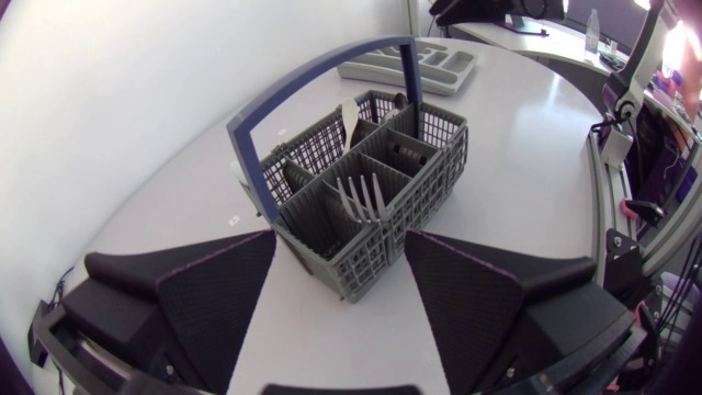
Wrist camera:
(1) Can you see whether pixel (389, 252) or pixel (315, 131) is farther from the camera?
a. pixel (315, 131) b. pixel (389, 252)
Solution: a
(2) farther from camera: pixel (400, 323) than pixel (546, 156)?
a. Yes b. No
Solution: b
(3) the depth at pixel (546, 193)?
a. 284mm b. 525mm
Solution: a
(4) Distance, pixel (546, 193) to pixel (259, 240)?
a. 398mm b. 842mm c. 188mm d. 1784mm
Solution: a
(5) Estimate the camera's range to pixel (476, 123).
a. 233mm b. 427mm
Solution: b
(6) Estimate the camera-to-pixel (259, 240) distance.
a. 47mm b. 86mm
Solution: b
